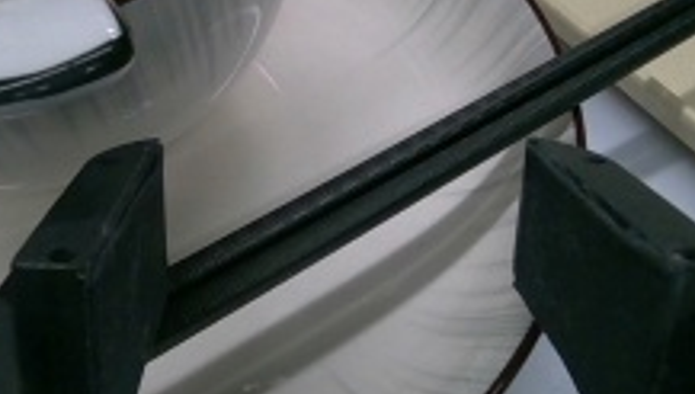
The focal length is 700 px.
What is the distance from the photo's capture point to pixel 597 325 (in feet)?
0.262

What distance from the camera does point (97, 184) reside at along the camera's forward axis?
8.0 centimetres

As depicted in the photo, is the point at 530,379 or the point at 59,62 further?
the point at 530,379

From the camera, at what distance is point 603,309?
79mm

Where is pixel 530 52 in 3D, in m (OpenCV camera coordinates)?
(0.038, -0.030, 0.148)

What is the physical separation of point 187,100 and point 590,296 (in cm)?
7.3

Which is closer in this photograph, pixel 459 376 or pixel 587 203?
pixel 587 203

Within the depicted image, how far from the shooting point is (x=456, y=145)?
0.106 metres

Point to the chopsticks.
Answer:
(488,110)

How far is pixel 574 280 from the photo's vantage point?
0.275 feet

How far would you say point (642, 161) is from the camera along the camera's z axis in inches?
6.54

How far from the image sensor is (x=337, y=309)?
0.456 ft

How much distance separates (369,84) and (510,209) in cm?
5.1

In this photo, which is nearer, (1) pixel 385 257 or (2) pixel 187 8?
(2) pixel 187 8

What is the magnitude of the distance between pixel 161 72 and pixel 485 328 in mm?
68

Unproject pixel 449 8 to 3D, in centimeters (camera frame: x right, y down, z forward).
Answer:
(2.4, -4.5, 16.8)

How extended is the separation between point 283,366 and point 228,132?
0.059 metres

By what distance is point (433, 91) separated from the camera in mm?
166
